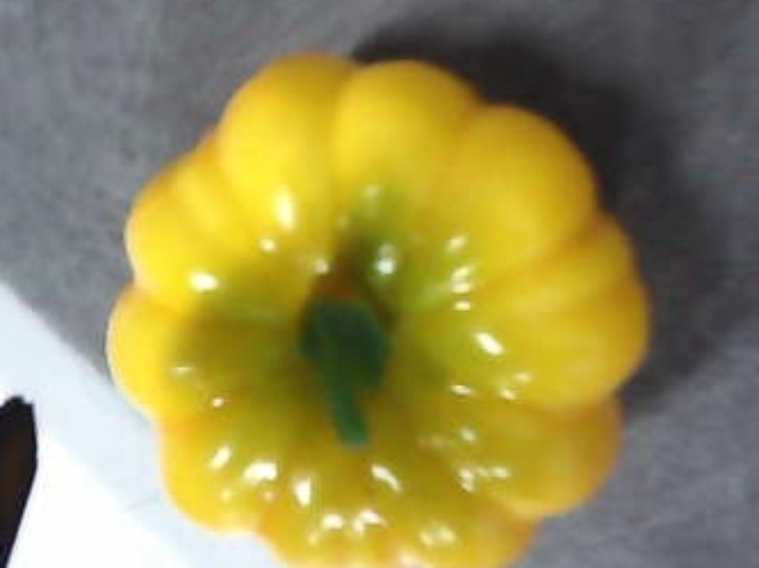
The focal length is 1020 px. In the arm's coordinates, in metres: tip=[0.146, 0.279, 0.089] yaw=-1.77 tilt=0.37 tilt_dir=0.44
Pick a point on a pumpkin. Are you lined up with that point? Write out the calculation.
Pumpkin: pixel (377, 315)
Spot straight below the gripper: (453, 384)
Gap right in the picture ~ -0.011 m
Gap up in the picture ~ 0.009 m
Picture right, in the arm's axes = (cos(yaw), sin(yaw)) = (cos(-1.77), sin(-1.77)) = (-0.198, -0.980)
Picture up, in the arm's axes = (-sin(yaw), cos(yaw)) = (0.980, -0.198)
Move = gap right * picture right + gap up * picture up = -0.011 * (-0.198, -0.980) + 0.009 * (0.980, -0.198) = (0.011, 0.009) m
New position = tip + move = (0.146, 0.279) + (0.011, 0.009) = (0.157, 0.288) m
Distance to move = sqrt(0.011**2 + 0.009**2) = 0.014 m
Lined up (within 0.02 m)? 0.014 < 0.02, so yes
